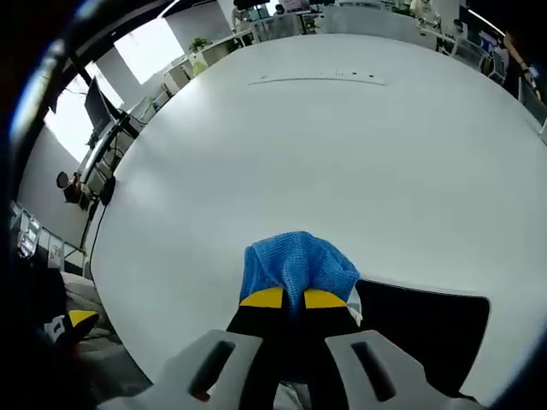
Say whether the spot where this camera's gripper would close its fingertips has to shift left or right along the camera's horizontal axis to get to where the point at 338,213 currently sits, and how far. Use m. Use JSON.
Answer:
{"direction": "right", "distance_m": 0.039}

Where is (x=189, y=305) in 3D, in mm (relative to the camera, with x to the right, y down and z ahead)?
(-97, 101, 148)

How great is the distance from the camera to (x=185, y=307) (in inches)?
5.85

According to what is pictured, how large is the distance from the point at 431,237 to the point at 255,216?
0.17m

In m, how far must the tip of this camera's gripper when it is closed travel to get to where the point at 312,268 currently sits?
0.03

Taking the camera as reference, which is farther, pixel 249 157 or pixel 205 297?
pixel 249 157

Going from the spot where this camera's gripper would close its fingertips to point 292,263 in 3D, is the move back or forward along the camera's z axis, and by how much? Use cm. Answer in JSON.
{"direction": "back", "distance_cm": 2.8}

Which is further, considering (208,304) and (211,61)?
(211,61)

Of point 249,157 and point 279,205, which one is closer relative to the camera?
point 279,205

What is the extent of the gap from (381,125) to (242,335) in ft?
0.82

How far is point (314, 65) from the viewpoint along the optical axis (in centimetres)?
31.8

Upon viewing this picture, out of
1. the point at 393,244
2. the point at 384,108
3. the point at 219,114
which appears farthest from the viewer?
the point at 219,114

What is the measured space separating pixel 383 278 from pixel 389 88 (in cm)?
30.8

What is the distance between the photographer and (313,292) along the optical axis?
3.65 inches

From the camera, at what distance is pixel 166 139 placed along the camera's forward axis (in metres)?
0.33

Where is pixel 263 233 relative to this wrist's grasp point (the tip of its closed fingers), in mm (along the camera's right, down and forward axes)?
(-29, -32, 36)

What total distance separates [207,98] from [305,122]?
319 mm

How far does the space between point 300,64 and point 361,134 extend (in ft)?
1.01

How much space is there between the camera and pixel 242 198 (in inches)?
7.43

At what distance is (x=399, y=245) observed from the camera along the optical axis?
4.93 inches

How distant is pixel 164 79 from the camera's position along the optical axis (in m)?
2.81

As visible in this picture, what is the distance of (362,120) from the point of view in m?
0.20

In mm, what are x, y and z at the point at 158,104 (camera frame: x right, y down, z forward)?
(-3083, -2571, 3116)

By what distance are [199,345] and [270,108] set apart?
30.0 centimetres

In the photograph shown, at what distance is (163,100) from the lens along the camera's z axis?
124.55 inches

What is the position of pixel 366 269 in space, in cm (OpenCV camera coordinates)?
(6.6, 4.8, 12.5)

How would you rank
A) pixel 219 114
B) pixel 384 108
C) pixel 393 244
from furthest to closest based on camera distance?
1. pixel 219 114
2. pixel 384 108
3. pixel 393 244
